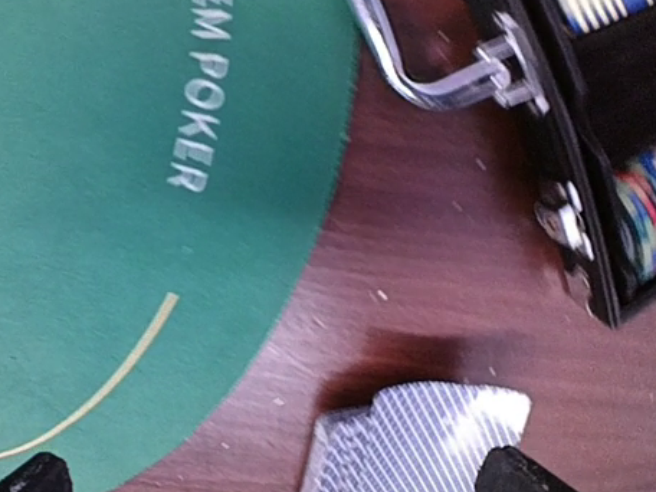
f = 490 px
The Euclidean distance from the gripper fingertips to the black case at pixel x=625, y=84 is 183 millimetres.
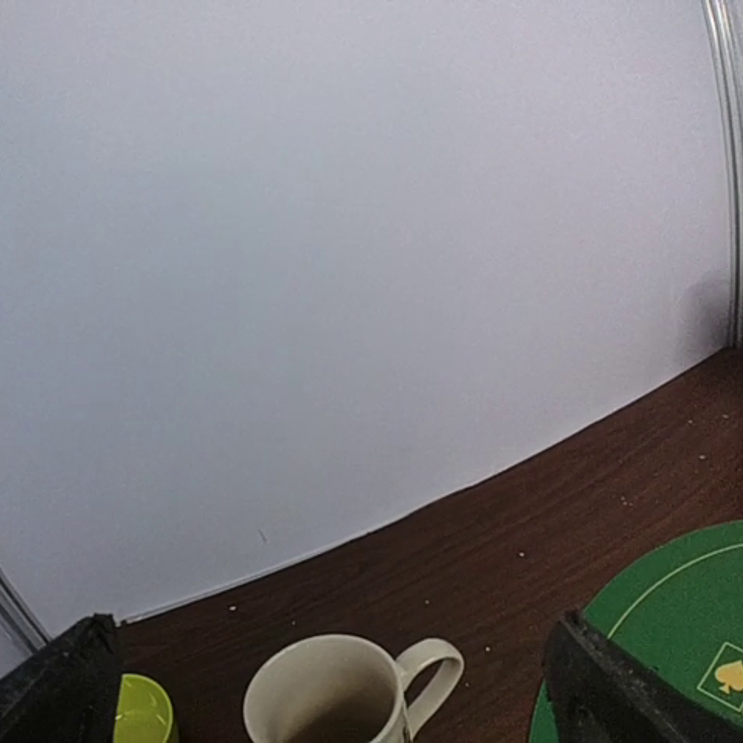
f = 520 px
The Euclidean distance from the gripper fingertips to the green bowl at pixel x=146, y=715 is 407 millimetres.
